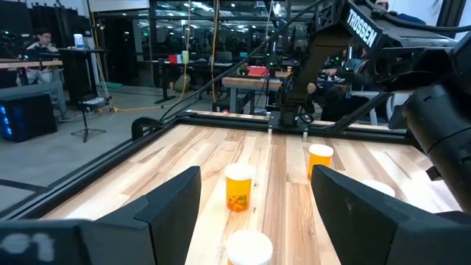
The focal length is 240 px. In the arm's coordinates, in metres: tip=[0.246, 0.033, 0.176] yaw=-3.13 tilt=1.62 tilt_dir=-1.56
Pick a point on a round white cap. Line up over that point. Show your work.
Round white cap: pixel (238, 171)
Where the gripper would land: below the picture
Error right in the picture ≈ -0.003 m
Error up in the picture ≈ 0.245 m
Picture right, in the arm's axes = (cos(yaw), sin(yaw)) = (cos(-3.13), sin(-3.13)) = (-1.000, -0.012)
Picture up, in the arm's axes = (-sin(yaw), cos(yaw)) = (0.012, -1.000)
Move = error right * picture right + error up * picture up = -0.003 * (-1.000, -0.012) + 0.245 * (0.012, -1.000) = (0.006, -0.245) m
New position = tip + move = (0.246, 0.033) + (0.006, -0.245) = (0.252, -0.212) m
Length of the move = sqrt(0.006^2 + (-0.245)^2) = 0.245 m
Already lined up (within 0.02 m)? 0.245 >= 0.02, so no
